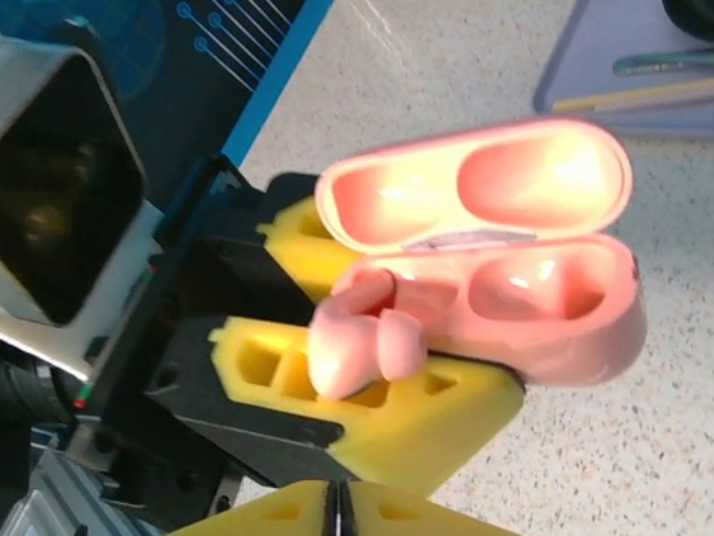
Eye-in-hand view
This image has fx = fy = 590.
Say which is more distant from the camera: the case @ (553, 300) or the point at (640, 36).
point at (640, 36)

Range to the point at (62, 154)? Answer in cm.
11.4

Determine whether the point at (116, 199) is positioned farther from the camera than the earbud @ (359, 345).
Yes

Compared with the point at (520, 449), is the point at (89, 136) closer to the camera?
Yes

